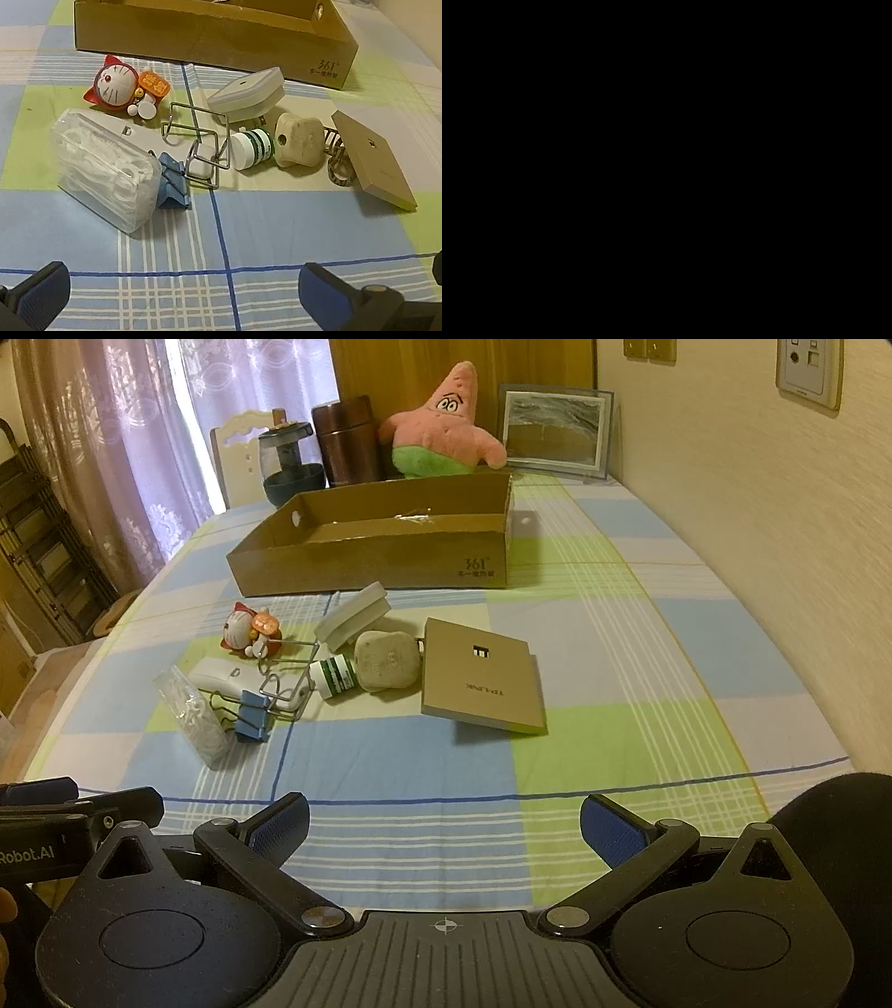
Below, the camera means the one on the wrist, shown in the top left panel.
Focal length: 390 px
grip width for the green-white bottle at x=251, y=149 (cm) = 3.8
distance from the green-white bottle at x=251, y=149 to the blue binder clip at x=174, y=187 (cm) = 7.4
